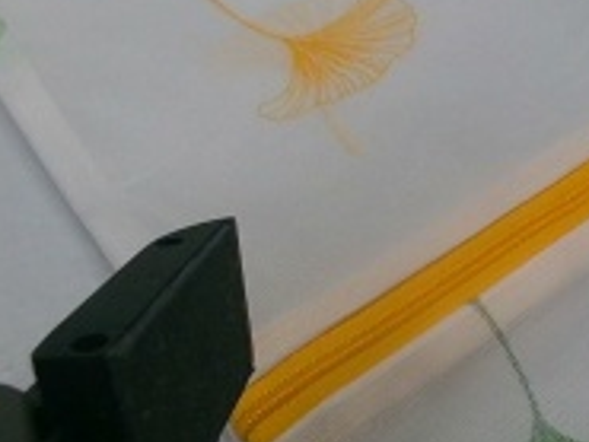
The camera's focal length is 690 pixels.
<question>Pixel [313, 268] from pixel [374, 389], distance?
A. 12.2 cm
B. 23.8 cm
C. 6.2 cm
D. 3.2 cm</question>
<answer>D</answer>
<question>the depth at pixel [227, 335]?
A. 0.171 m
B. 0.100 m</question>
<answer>B</answer>
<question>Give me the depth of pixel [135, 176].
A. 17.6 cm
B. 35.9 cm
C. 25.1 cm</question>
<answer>A</answer>
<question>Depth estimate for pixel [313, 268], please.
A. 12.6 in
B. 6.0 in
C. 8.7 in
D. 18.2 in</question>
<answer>B</answer>
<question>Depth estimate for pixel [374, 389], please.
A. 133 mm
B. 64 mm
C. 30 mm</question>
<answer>A</answer>
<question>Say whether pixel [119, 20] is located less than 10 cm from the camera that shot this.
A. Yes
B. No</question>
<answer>B</answer>
